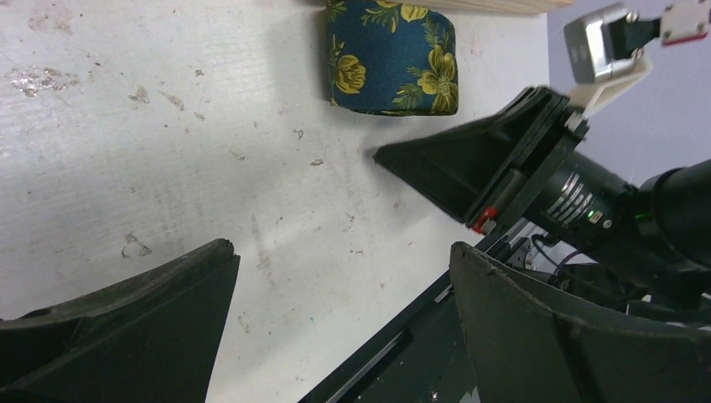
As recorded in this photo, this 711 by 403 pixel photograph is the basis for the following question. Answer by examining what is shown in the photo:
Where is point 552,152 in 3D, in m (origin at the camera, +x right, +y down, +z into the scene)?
(0.118, -0.032, 0.215)

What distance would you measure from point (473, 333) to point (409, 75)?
15.4 centimetres

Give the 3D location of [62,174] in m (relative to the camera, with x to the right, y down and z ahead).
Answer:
(-0.124, -0.014, 0.153)

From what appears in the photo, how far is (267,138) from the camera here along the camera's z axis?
0.733ft

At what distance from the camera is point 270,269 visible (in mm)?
232

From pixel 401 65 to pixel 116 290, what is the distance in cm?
18.3

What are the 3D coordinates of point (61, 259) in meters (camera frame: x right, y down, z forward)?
(-0.127, 0.023, 0.155)

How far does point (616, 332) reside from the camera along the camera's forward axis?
0.056 meters

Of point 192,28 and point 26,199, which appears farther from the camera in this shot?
point 192,28

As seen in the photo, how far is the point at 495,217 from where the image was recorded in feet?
0.771

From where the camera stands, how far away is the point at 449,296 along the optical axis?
0.400 metres

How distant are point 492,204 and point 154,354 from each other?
206 mm

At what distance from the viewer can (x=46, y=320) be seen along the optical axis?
66mm

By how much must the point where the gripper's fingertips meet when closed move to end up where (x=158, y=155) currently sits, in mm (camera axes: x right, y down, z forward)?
(-92, -42, 30)

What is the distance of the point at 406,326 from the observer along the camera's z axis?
1.131 feet

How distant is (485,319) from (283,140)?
0.551 ft

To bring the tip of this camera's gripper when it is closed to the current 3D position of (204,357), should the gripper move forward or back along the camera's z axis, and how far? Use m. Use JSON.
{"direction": "back", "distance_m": 0.031}

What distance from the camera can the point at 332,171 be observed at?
263mm

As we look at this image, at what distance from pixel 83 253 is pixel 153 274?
8.7cm

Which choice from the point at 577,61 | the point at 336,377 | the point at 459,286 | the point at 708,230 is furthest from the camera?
the point at 336,377

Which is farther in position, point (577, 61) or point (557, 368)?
point (577, 61)

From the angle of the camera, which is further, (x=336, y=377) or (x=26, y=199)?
(x=336, y=377)

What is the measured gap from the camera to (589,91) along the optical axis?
214 millimetres

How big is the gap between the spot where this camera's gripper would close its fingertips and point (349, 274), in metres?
0.139

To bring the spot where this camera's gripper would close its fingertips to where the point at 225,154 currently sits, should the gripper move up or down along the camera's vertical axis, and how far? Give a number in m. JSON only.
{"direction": "up", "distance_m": 0.046}

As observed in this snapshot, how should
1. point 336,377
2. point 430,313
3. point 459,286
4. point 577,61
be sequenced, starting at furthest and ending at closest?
point 430,313 → point 336,377 → point 577,61 → point 459,286

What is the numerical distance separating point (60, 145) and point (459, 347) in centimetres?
41.0
